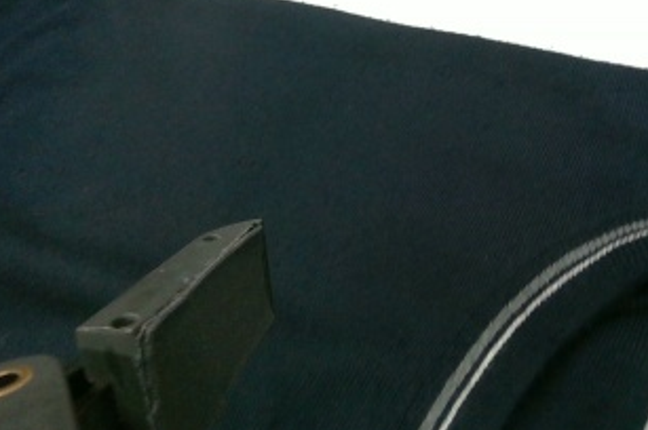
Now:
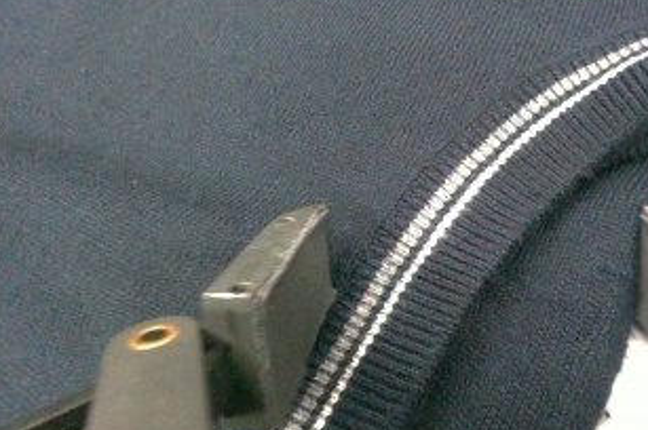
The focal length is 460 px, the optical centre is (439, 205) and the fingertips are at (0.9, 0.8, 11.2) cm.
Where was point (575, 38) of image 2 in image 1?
[579, 220]
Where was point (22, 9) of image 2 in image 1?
[193, 185]
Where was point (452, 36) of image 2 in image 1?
[493, 213]
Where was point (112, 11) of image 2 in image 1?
[254, 186]
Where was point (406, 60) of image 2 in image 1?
[460, 232]
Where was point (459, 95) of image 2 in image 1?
[496, 261]
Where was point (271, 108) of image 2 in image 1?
[363, 265]
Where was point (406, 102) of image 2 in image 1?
[461, 264]
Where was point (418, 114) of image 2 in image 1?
[469, 274]
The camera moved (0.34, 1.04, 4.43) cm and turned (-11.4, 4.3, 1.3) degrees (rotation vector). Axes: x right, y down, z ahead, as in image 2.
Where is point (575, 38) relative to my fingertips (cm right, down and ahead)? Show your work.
In image 1: (579, 220)
Lens distortion: small
With the camera's turn undone = (579, 220) rotated by (11.4, -4.3, -1.3) degrees = (543, 126)
Parallax in y = 126 - 38 = 88 px
Pixels from centre = 126 - 205 = -79 px
Depth = (focal length * move down - pixels from centre * move ahead) / parallax = (460 * 1.04 - (-79) * 4.43) / 88 = (478.4 - (-349.97)) / 88 = 828.37 / 88 = 9.4 cm
Right of the camera = (x - centre x) * depth / focal length = (575 - 439) * 9.4 / 460 = 2.8 cm
Down from the camera = (y - centre y) * depth / focal length = (38 - 205) * 9.4 / 460 = -3.4 cm
From the fingertips = (right, down, depth) - fingertips = (2.8, -3.4, 9.4) - (0.9, 0.8, 11.2) = (1.9, -4.2, -1.8) cm
Between the fingers? no
